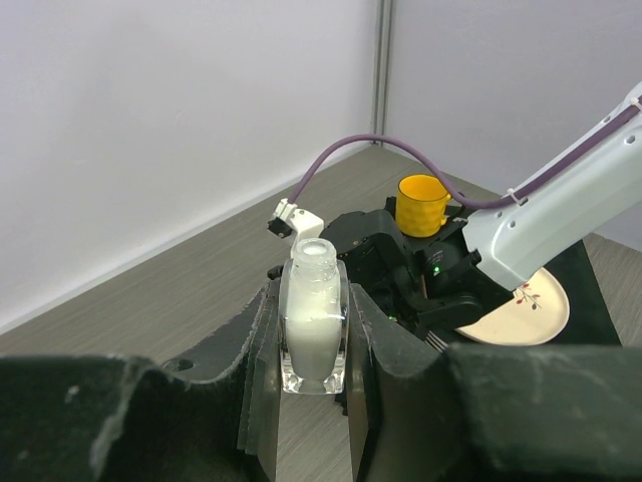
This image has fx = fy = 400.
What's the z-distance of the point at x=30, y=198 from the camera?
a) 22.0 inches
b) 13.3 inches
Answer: a
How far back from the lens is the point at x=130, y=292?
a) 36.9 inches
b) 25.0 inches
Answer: b
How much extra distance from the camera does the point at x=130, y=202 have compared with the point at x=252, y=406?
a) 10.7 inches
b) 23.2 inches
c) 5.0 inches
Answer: b
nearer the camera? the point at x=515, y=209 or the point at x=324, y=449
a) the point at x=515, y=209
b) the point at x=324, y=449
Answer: a
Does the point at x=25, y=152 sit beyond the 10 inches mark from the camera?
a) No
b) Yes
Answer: b
